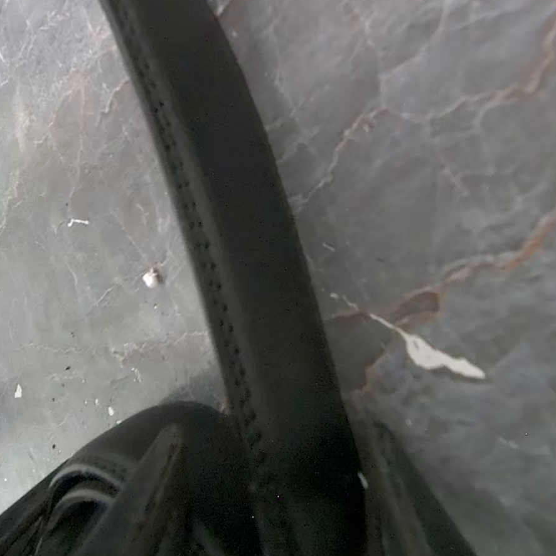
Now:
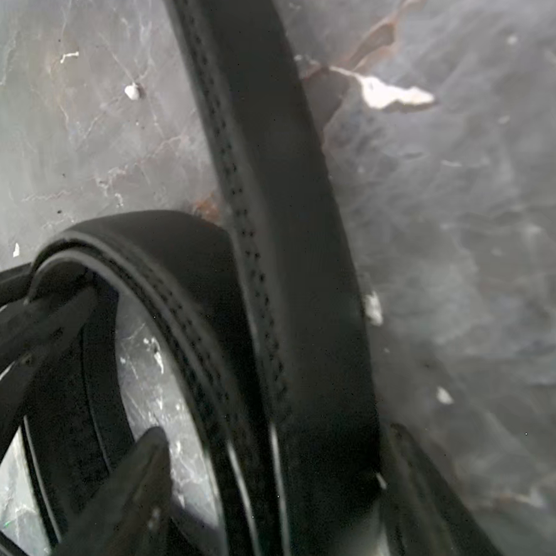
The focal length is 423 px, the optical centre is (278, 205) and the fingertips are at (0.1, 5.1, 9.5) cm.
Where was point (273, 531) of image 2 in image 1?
out of view
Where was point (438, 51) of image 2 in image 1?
[487, 332]
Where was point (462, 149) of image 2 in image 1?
[519, 432]
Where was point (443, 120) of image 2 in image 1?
[497, 399]
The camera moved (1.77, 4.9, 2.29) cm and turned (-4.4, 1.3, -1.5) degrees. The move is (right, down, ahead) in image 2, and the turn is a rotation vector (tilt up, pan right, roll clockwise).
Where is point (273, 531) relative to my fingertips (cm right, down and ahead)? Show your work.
Same point in image 1: out of view, so can't triangulate
Estimated depth ≈ 8.2 cm
Right of the camera ≈ -0.1 cm
Down from the camera ≈ 5.9 cm
Offset = (right, down, depth) - fingertips = (-0.1, 5.9, 8.2) - (0.1, 5.1, 9.5) = (-0.2, 0.8, -1.3) cm
Between the fingers? yes
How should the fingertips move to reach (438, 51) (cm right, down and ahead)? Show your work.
Same point in image 1: (487, 332)
Lens distortion: small, but non-square pixels can throw off triangulation
Estimated depth ≈ 7.8 cm
Right of the camera = (x - centre x) * depth / focal length = (438 - 278) * 7.8 / 423 = 3.0 cm
Down from the camera = (y - centre y) * depth / focal length = (51 - 205) * 7.8 / 423 = -2.8 cm
Offset = (right, down, depth) - fingertips = (3.0, -2.8, 7.8) - (0.1, 5.1, 9.5) = (2.9, -7.9, -1.7) cm
Between the fingers? no
